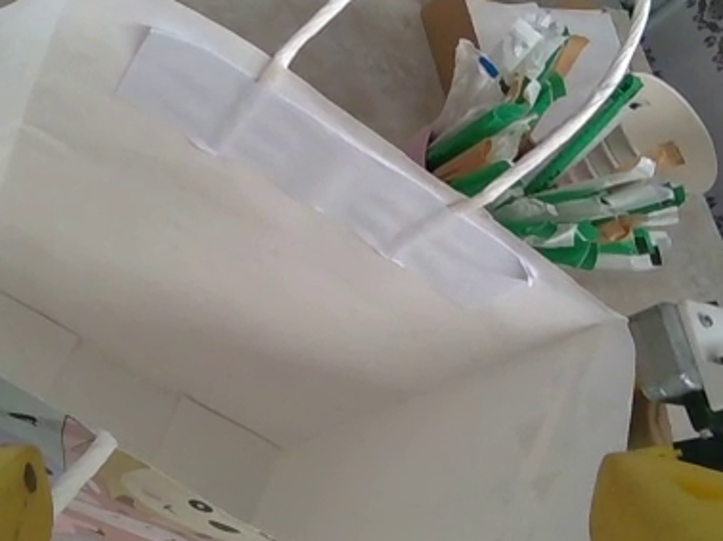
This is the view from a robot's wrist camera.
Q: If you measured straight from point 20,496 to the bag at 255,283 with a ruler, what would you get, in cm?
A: Roughly 23.7 cm.
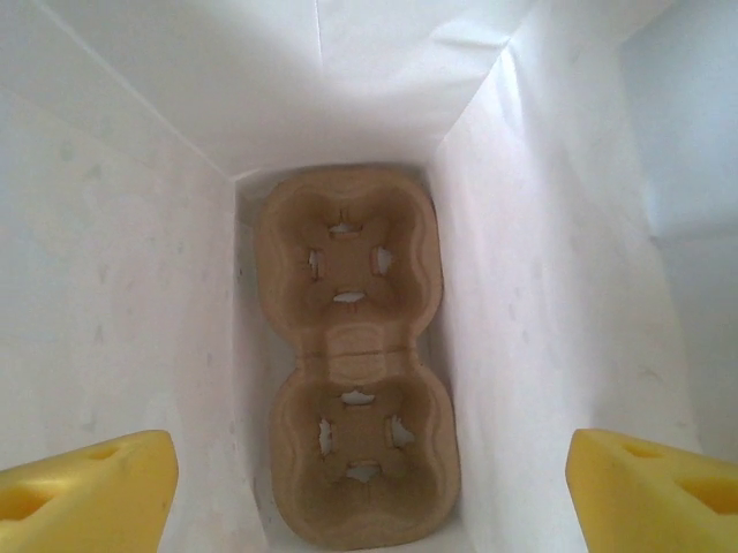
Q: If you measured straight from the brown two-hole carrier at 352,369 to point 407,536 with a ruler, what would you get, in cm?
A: Roughly 9.6 cm.
